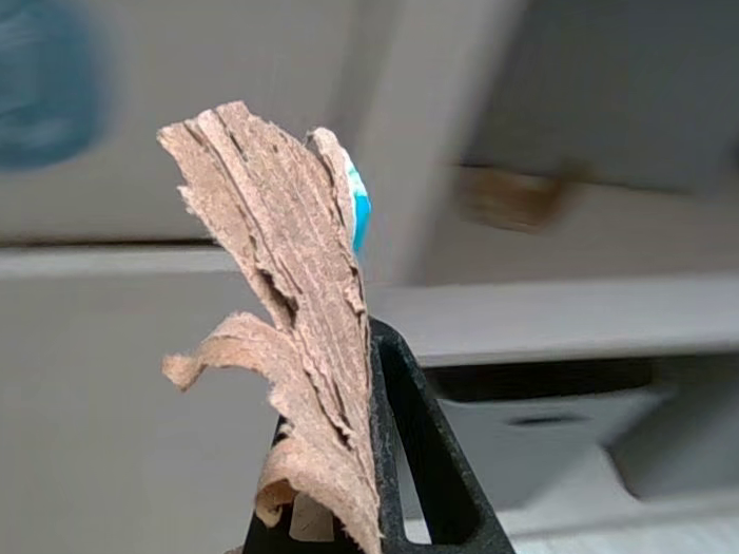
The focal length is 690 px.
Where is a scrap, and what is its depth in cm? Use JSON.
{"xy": [507, 197], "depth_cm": 61.1}
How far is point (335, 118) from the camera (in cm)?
30.9
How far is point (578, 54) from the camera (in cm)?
52.8
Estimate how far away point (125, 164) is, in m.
0.319
